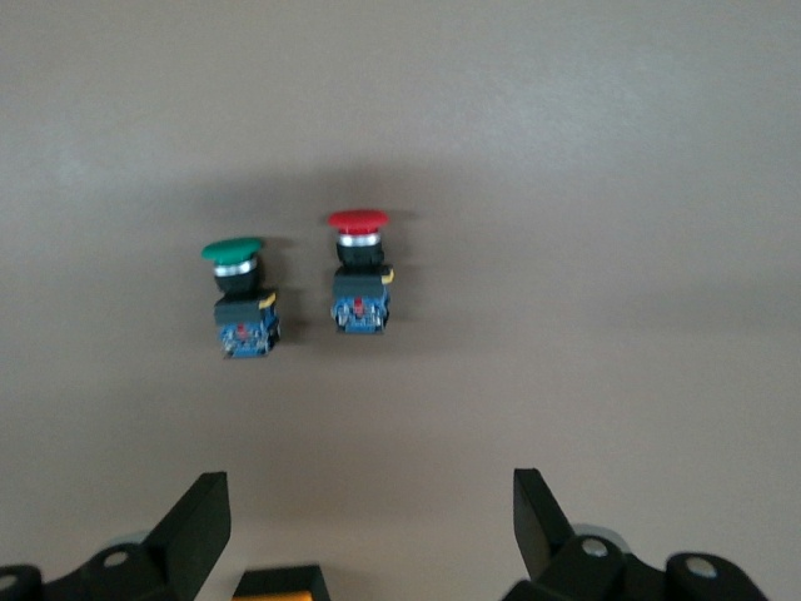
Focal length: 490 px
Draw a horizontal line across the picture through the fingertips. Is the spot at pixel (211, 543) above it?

No.

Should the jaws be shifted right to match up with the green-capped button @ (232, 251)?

no

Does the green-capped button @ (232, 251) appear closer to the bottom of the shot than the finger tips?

No.

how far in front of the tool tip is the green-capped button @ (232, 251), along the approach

Approx. 160 mm.

